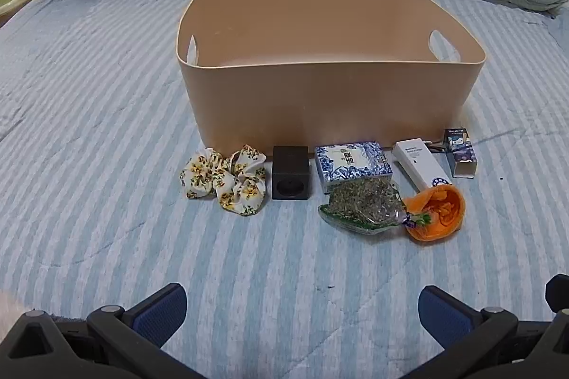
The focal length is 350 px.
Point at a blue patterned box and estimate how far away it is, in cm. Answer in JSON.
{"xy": [353, 166], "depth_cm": 31.4}
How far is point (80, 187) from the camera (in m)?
0.318
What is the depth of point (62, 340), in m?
0.068
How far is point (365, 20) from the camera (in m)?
0.422
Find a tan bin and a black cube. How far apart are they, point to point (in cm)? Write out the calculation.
Tan bin: pixel (327, 98), depth ≈ 28.8 cm
Black cube: pixel (289, 178), depth ≈ 30.3 cm
Offset across the image ≈ 7.4 cm
Depth offset = 30.3 − 28.8 = 1.5 cm
Straight-line distance = √(offset across the image² + depth offset²) = √(7.4² + 1.5²) = 7.6 cm
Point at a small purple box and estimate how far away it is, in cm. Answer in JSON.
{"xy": [461, 151], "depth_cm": 32.4}
